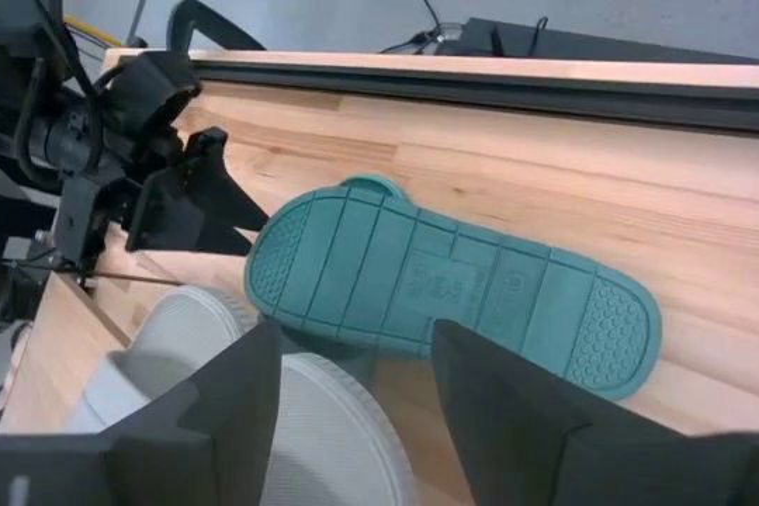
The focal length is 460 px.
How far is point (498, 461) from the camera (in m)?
0.076
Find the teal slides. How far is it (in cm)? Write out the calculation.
Position in the image: (450, 287)
Edges: (266, 225), (649, 375)
Span in pixels = √((649 - 266)² + (375 - 225)²) = 411 px
True span ≈ 25.2 cm
Distance from the camera = focal length · true span / span in pixels = 460 · 25.2 / 411 = 28.2 cm
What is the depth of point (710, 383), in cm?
24.4
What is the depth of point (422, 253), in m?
0.283
